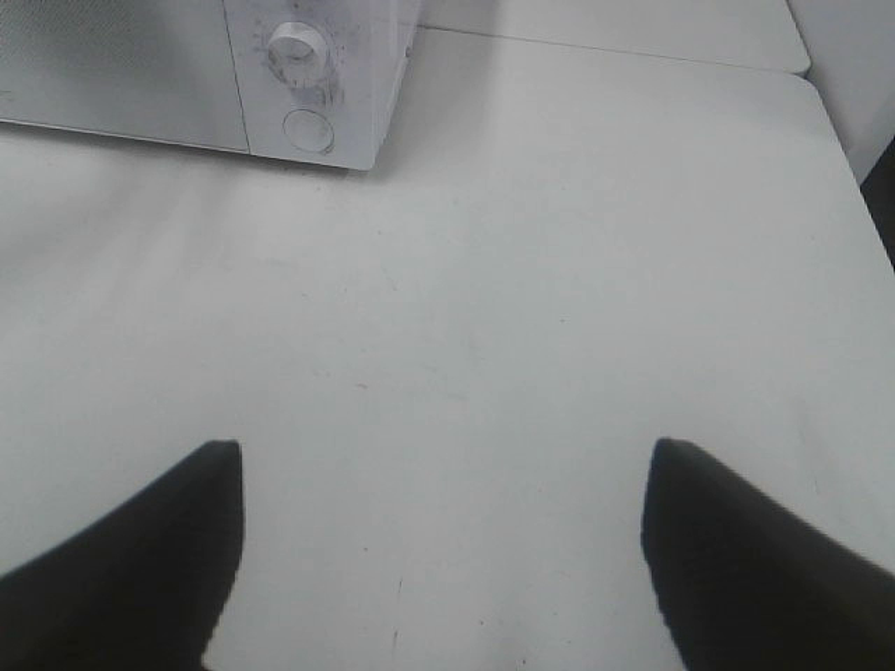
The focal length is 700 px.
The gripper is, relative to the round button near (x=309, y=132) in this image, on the right.
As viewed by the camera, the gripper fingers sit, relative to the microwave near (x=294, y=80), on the right.
